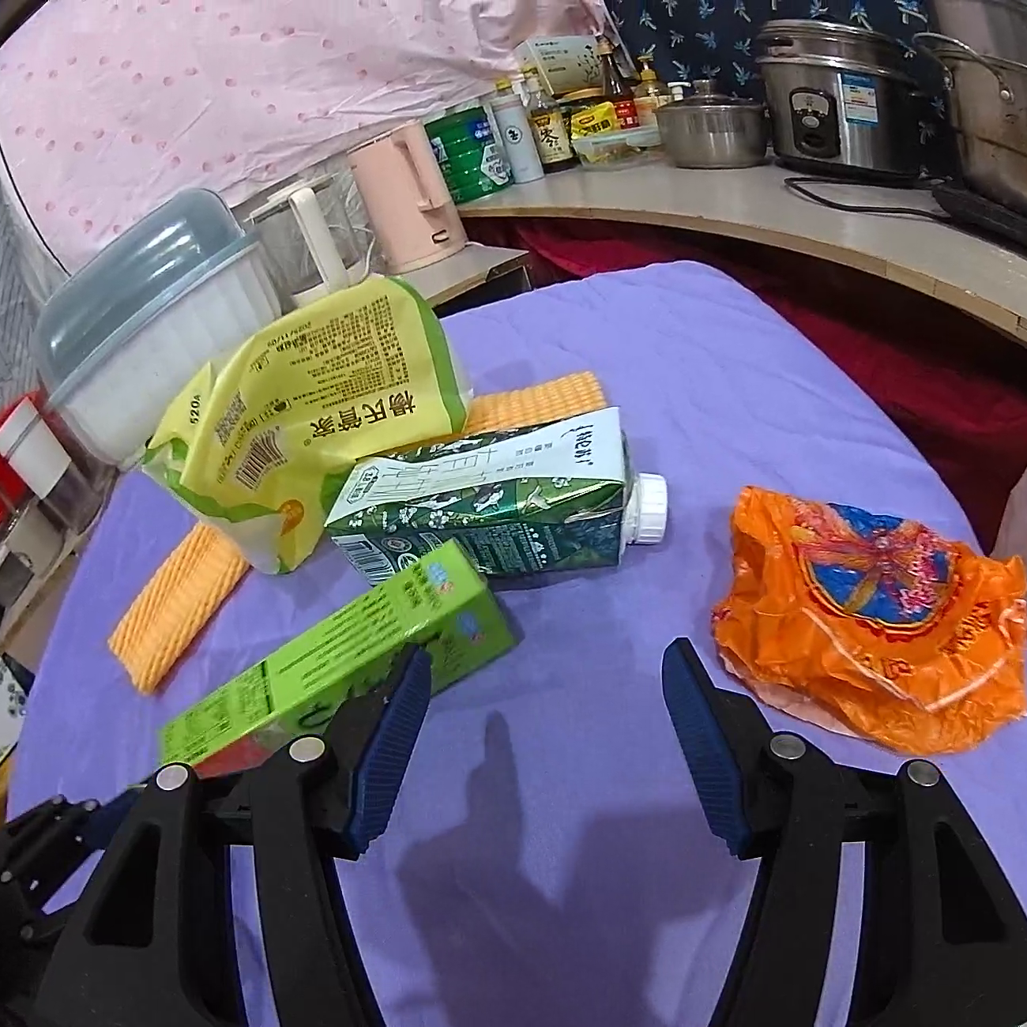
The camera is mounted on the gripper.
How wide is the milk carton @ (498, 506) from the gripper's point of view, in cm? 5.9 cm.
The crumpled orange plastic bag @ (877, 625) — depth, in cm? 13.0 cm.
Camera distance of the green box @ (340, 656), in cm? 14.4 cm.
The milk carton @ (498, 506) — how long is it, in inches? 5.2 in.
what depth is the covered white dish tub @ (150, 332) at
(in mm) 446 mm.
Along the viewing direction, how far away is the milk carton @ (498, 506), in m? 0.167 m.
